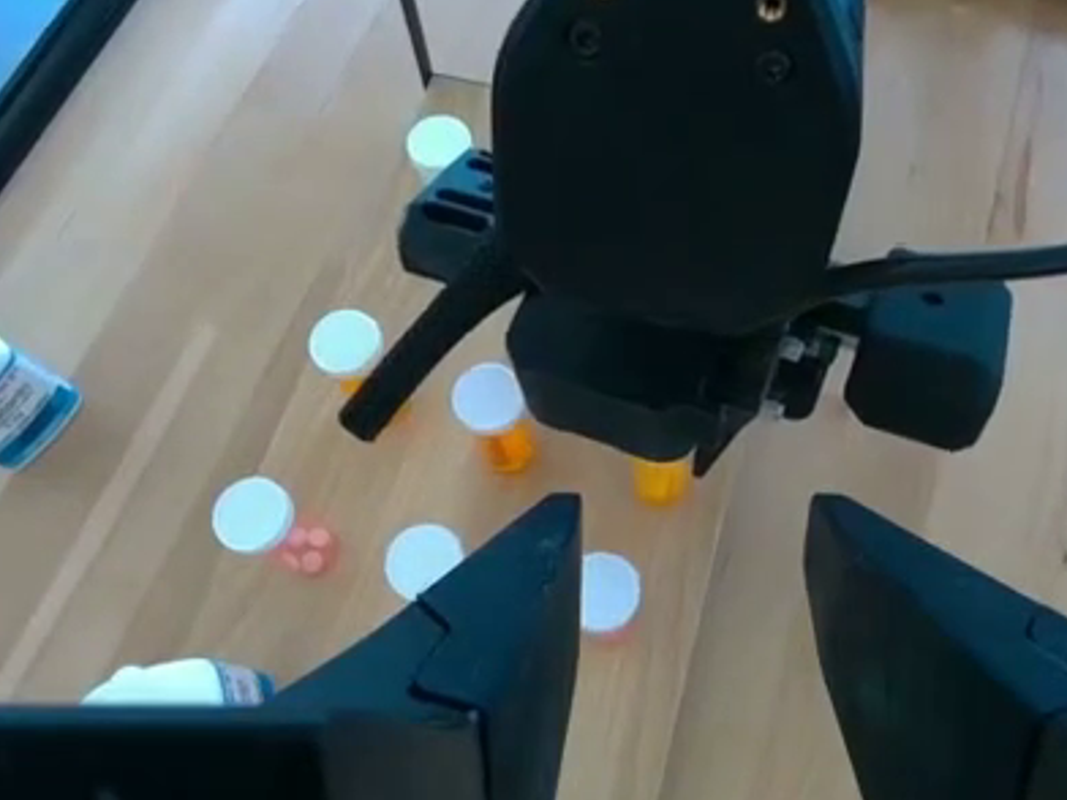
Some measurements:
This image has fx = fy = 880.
To protect a centred gripper from the white cap at (254,507), on which side should a bumper pad go, left or right?
(A) left
(B) right
(A) left
In a right-to-left scan of the image, is the white cap at (254,507) met before or after the midpoint?
(A) before
(B) after
(B) after
